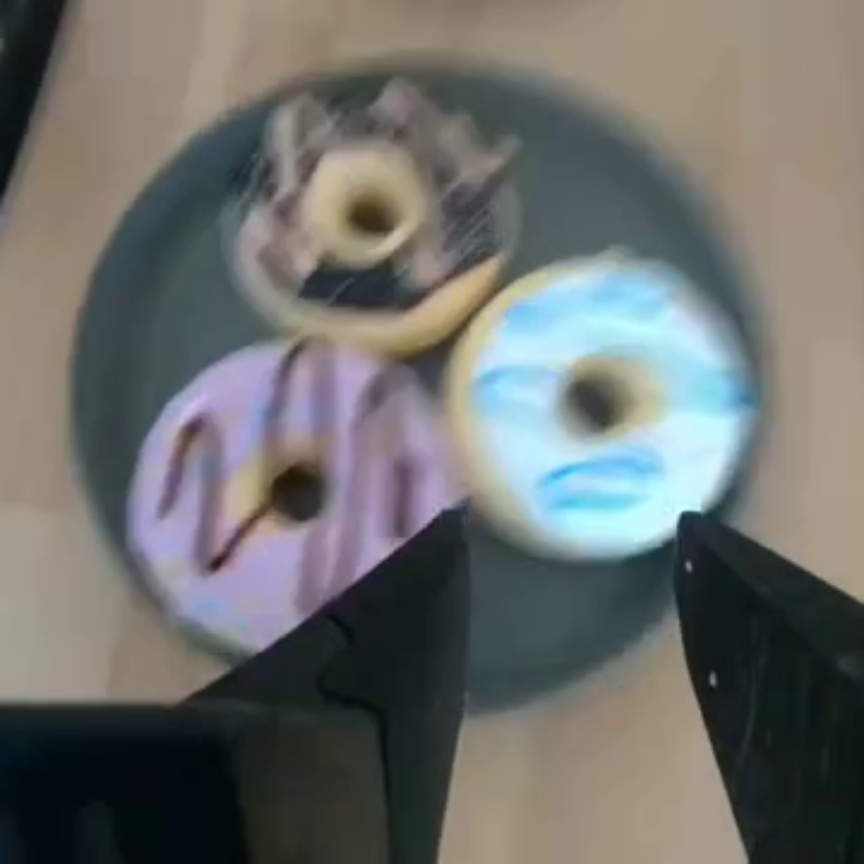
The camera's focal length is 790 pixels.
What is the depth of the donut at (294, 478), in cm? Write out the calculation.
Real span ≈ 8.3 cm
Edge pixels: (145, 580), (411, 373)
Apparent span = √((411 − 145)² + (580 − 373)²) = 337 px
Distance from the camera = focal length × real span ÷ apparent span = 790 × 8.3 ÷ 337 = 19.5 cm
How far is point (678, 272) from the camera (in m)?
0.244
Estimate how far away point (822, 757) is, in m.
0.069
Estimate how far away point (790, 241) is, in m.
0.256
